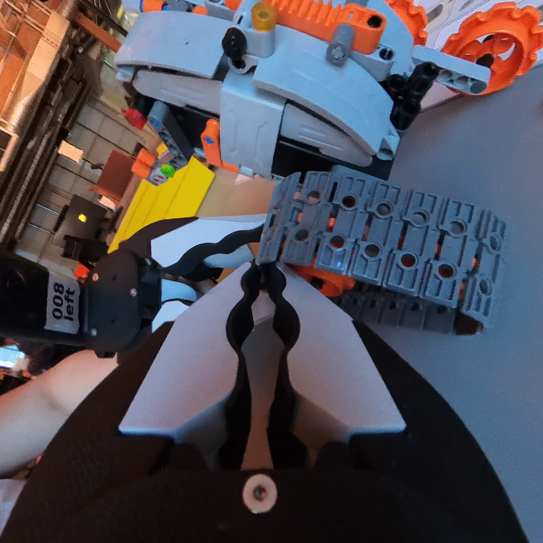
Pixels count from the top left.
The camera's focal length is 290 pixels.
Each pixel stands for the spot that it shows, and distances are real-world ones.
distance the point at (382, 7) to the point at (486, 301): 4.4 in
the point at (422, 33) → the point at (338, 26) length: 2.9 in
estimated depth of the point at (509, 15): 5.3 in
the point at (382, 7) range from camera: 4.5 in
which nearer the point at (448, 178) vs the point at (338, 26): The point at (338, 26)
